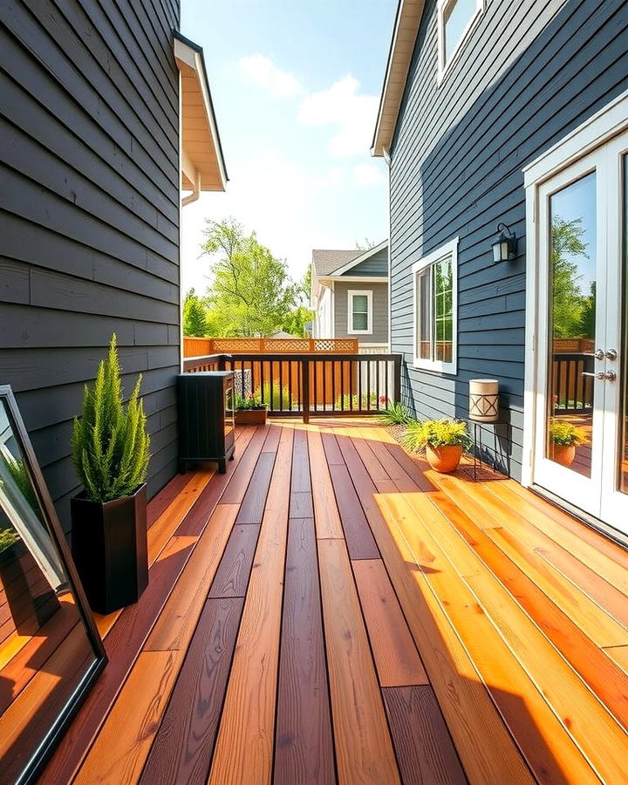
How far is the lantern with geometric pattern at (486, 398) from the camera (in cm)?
353.9
